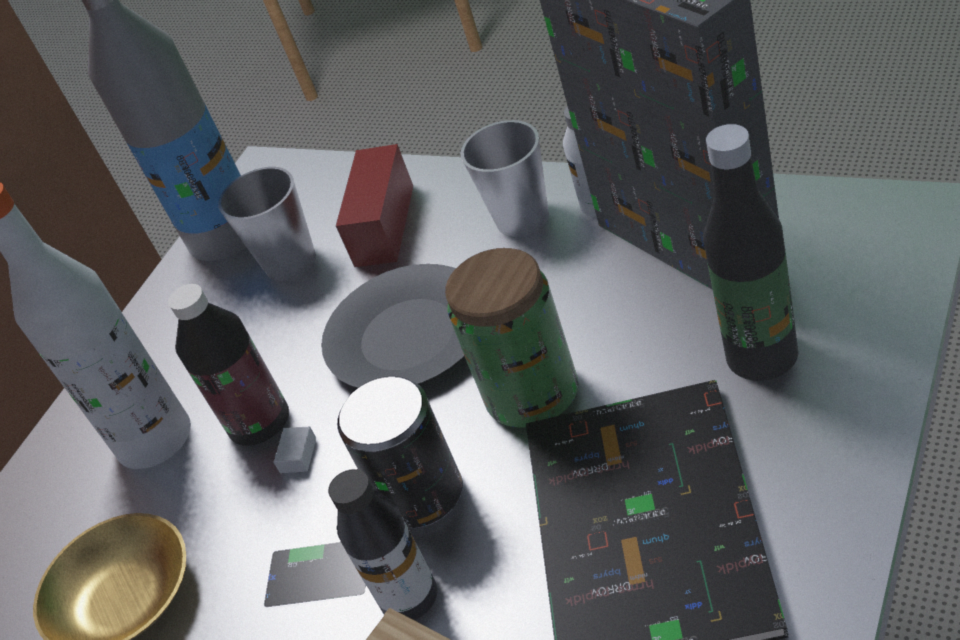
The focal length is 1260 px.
the bottle at column 227, row 368 physical width = 2.3 in.
the bottle at column 227, row 368 z distance from camera = 42.4 in.
